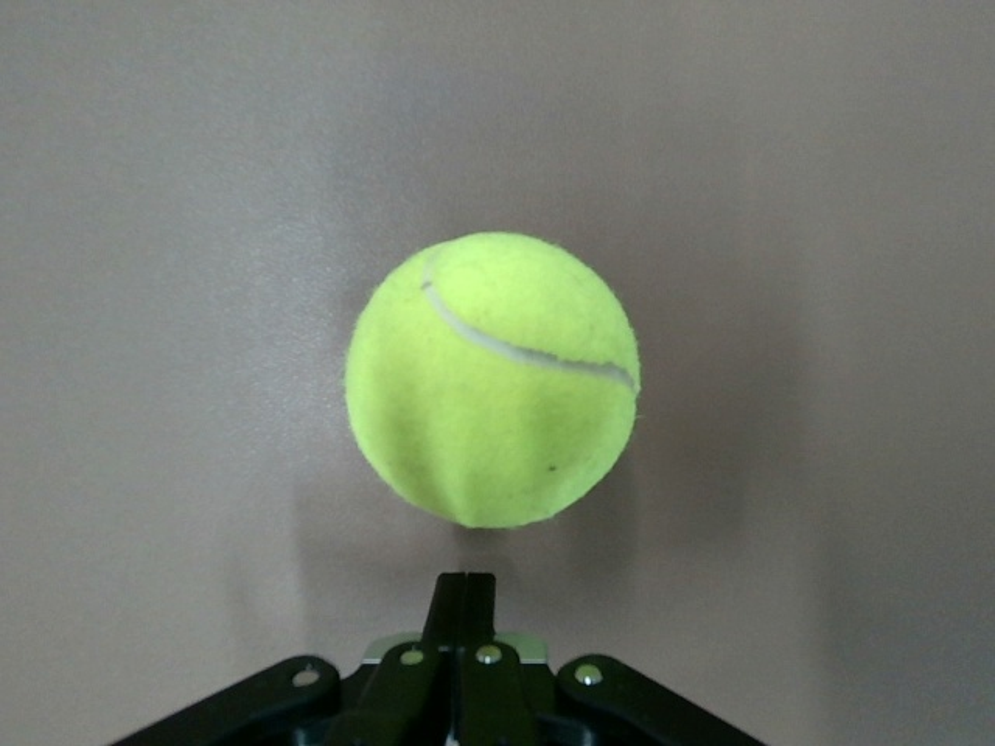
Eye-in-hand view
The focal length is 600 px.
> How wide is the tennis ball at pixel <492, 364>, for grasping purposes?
6.4 centimeters
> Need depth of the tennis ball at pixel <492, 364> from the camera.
12.0 centimeters
